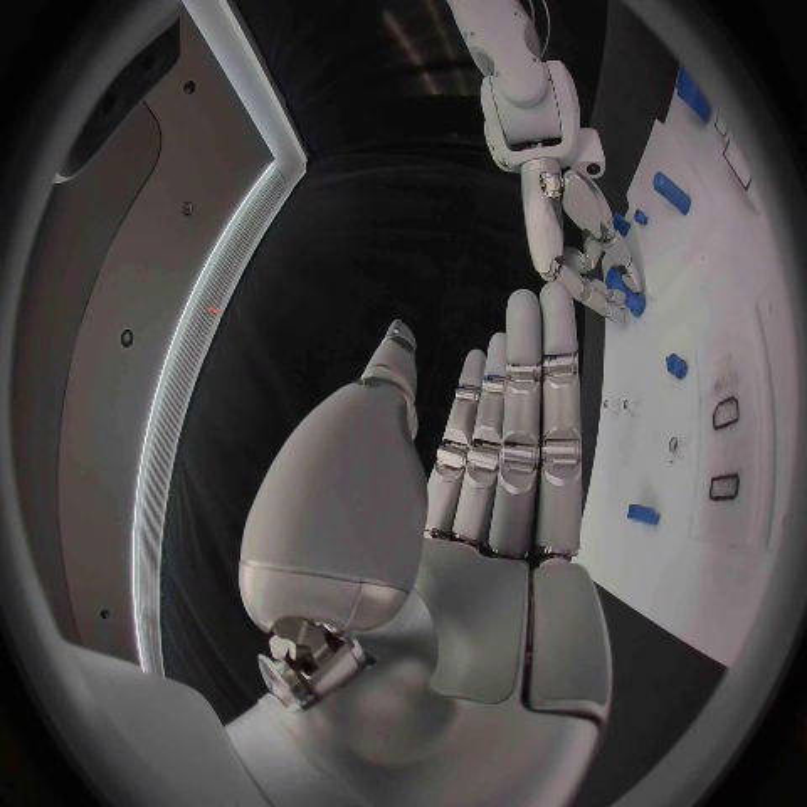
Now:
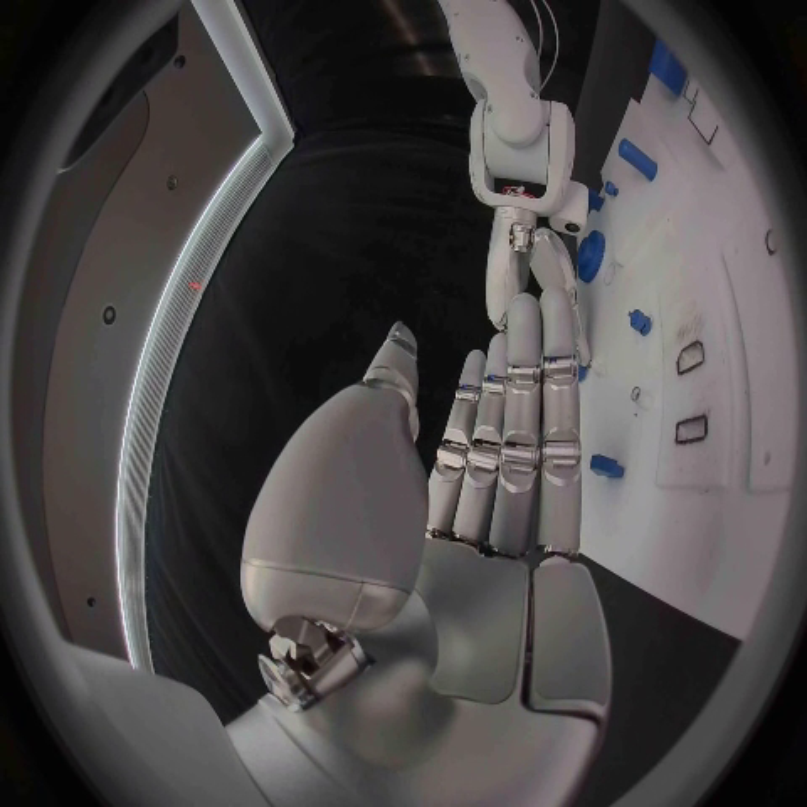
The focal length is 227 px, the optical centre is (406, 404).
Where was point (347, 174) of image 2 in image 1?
[360, 196]
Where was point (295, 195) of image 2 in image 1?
[309, 220]
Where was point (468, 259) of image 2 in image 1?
[487, 280]
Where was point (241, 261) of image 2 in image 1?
[257, 286]
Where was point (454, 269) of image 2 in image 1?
[474, 291]
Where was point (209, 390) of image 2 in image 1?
[228, 416]
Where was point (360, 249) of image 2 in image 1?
[377, 274]
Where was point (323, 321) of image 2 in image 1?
[342, 348]
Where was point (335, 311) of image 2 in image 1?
[354, 338]
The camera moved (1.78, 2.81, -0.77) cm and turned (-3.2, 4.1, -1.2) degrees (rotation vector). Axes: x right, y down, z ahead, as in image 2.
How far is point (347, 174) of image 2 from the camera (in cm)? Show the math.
In image 1: (360, 196)
Lens distortion: too large to triangulate
Depth by eye ~ 87.7 cm
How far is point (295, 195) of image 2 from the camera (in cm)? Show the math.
In image 1: (309, 220)
Lens distortion: too large to triangulate
Depth by eye ~ 93.3 cm
